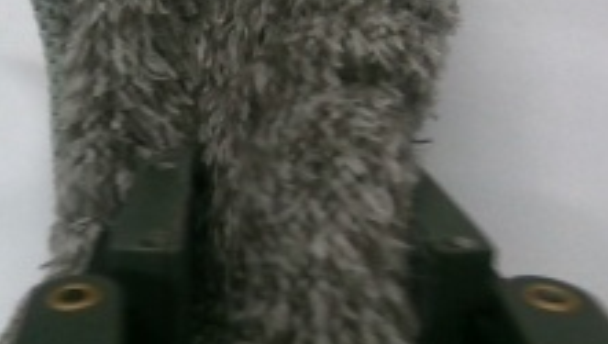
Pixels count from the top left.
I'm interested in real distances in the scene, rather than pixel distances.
How far from the spot at (100, 119) is the spot at (92, 158)?
about 0.8 centimetres
For the spot at (100, 119) and the spot at (480, 114), which is farther from the camera?
the spot at (480, 114)
distance from camera to the spot at (562, 160)?
about 12.6 centimetres
Find out if the spot at (397, 9) is farther than 23 centimetres from the camera
Write 1 for yes and 0 for no.
0
What's the depth to the spot at (15, 238)?
about 12.5 centimetres
